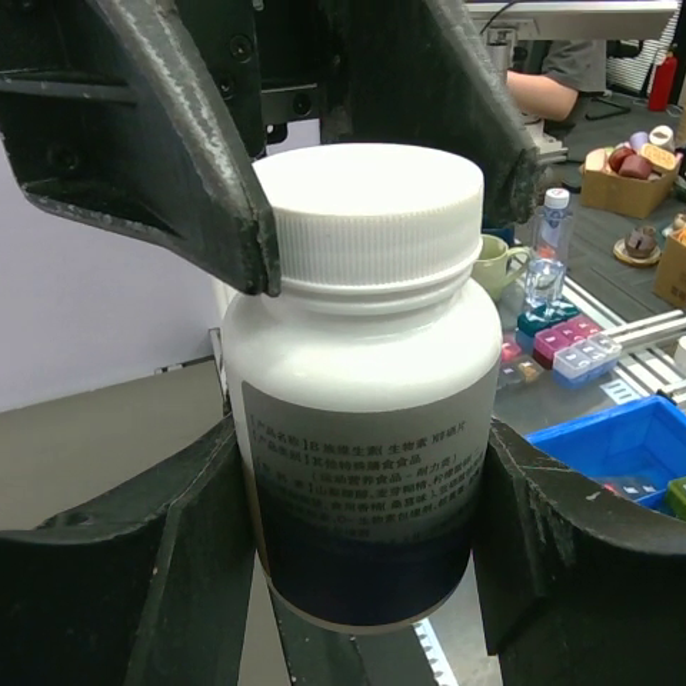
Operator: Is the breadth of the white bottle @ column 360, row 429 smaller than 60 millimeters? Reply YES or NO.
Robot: YES
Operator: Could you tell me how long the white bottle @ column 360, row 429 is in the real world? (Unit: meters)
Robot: about 0.094 meters
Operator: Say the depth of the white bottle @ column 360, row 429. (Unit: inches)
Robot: about 3.4 inches
